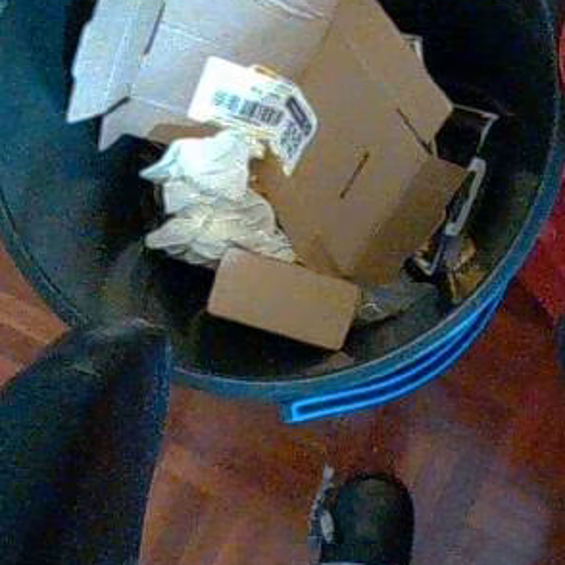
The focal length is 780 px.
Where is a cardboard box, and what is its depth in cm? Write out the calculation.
Position in the image: (273, 296)
Endpoints: (216, 279), (353, 319)
Span in pixels = sqrt((353 - 216)^2 + (319 - 279)^2) = 143 px
Real span: about 8.1 cm
Depth = focal length * real span / span in pixels = 780 * 8.1 / 143 = 44.2 cm
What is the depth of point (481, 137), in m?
0.46
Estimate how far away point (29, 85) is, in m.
0.42
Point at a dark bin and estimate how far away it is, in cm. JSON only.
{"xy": [60, 200], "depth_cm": 43.9}
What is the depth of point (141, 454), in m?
0.09
